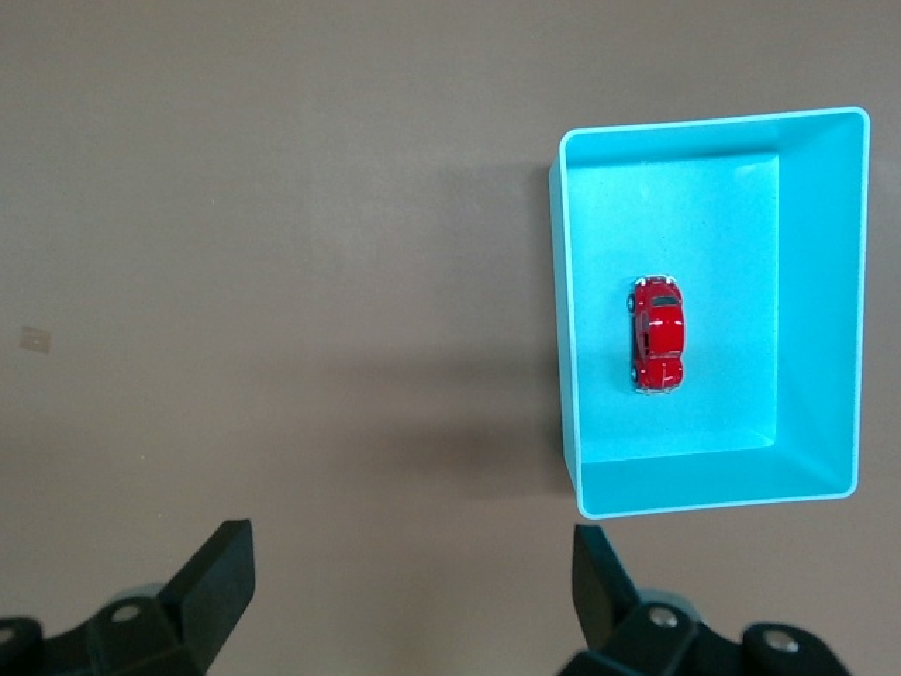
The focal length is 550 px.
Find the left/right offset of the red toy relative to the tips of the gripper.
Right by 19.8 centimetres

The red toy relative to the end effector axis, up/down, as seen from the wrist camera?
Up by 5.5 centimetres

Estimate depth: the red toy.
49.8 centimetres

